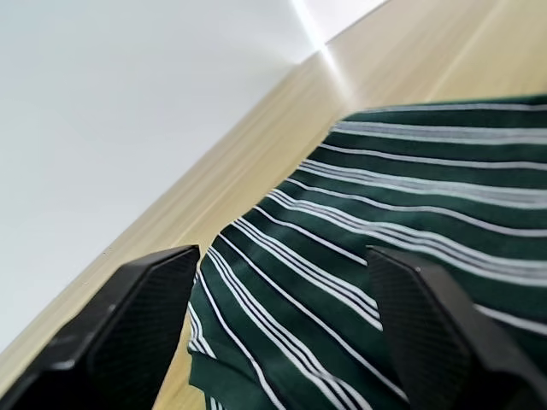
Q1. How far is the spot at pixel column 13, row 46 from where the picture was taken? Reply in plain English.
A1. About 442 millimetres.

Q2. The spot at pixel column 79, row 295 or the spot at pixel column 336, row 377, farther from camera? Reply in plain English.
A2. The spot at pixel column 79, row 295 is farther.

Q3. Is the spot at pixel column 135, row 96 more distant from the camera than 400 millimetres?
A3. Yes.

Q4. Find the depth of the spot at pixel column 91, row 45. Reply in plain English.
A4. Approximately 503 millimetres.

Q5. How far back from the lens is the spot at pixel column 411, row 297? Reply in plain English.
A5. Depth: 68 millimetres.

